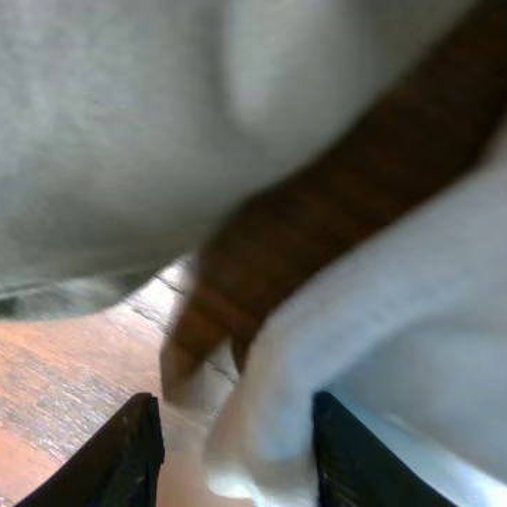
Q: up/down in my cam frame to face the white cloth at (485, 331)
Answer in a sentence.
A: In the wrist camera image, pointing straight at the white cloth at (485, 331) requires the gripper to move up.
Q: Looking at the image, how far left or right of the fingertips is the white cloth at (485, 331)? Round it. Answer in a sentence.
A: The left/right gap between the gripper fingers and the white cloth at (485, 331) measures 0.05 meters to the right.
